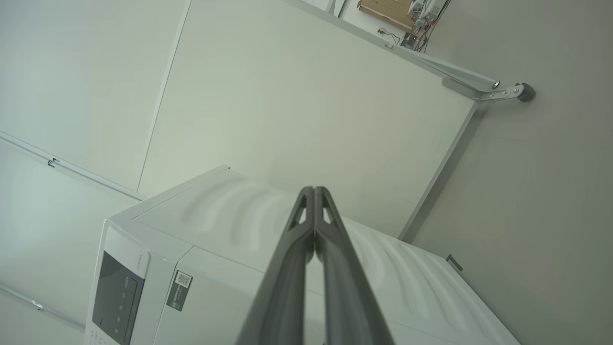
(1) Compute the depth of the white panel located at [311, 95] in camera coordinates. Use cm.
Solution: That's 83.7 centimetres.
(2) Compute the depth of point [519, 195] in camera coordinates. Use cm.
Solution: That's 59.4 centimetres.
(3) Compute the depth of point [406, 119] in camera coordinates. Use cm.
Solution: That's 84.9 centimetres.
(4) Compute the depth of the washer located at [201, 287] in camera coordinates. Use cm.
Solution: That's 32.4 centimetres.
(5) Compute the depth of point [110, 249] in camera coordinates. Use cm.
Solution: That's 37.5 centimetres.
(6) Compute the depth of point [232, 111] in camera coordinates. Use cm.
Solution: That's 85.5 centimetres.
